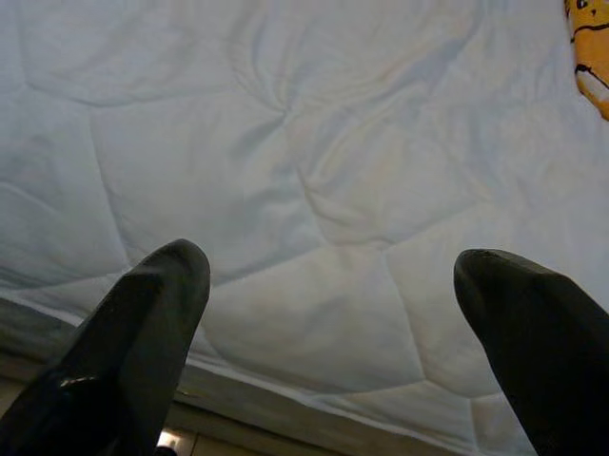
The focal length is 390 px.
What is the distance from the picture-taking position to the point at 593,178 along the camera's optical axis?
302mm

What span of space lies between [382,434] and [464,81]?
291 mm

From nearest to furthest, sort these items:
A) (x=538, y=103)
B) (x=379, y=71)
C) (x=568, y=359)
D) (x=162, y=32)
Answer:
1. (x=568, y=359)
2. (x=162, y=32)
3. (x=379, y=71)
4. (x=538, y=103)

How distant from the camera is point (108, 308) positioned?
65 millimetres

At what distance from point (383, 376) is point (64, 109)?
24.5 cm

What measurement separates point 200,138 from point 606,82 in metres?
0.40

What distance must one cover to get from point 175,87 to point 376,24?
18.7cm

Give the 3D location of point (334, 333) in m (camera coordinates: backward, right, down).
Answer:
(-0.228, 0.017, 0.065)

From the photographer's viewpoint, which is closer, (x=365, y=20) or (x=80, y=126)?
(x=80, y=126)

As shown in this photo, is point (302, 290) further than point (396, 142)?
No

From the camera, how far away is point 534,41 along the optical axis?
1.283ft

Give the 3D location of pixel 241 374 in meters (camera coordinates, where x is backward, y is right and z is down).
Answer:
(-0.250, -0.043, 0.099)

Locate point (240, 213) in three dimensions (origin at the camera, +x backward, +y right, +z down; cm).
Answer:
(-21.8, -3.8, -0.6)

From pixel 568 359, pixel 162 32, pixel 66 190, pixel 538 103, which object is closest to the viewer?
pixel 568 359

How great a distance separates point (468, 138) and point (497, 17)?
20.3 centimetres

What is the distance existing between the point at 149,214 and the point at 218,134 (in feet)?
0.20

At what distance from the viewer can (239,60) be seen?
0.829ft

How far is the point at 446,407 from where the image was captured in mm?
250

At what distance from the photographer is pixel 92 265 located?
0.710 feet

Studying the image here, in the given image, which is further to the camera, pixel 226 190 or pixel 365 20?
pixel 365 20

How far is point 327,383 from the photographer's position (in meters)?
0.24

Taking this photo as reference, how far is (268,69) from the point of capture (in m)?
0.26

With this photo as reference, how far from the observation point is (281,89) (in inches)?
9.91
